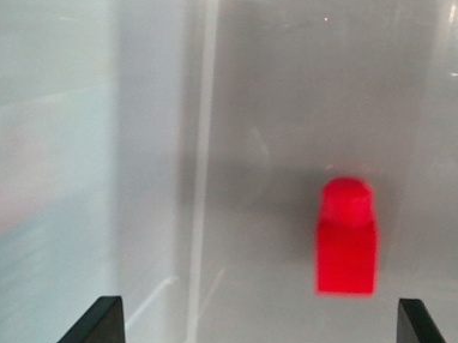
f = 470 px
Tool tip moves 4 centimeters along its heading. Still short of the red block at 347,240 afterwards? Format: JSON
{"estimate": true}
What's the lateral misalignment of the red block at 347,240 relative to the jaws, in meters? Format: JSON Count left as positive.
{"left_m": -0.039}
